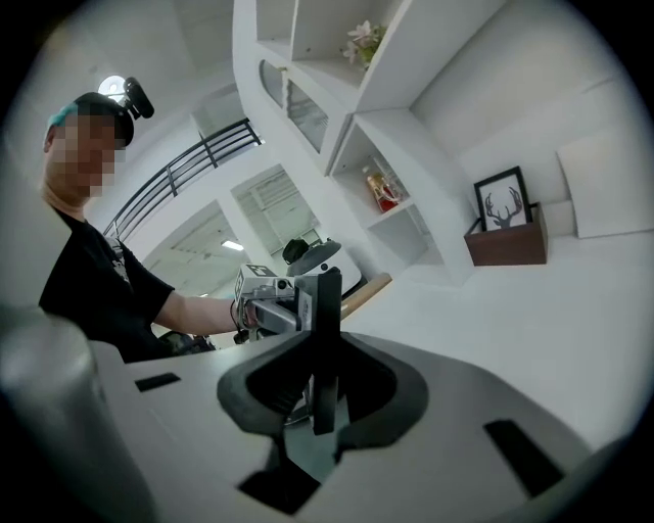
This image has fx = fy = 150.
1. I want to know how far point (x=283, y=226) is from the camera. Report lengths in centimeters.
That's 355.3 centimeters.
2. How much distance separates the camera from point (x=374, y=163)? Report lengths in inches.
22.8 inches, roughly.
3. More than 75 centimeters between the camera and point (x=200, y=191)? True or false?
true
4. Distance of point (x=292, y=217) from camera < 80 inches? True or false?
false
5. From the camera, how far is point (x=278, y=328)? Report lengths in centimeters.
17.6 centimeters from the camera.
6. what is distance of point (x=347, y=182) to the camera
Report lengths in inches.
Point (x=347, y=182) sits about 22.1 inches away.
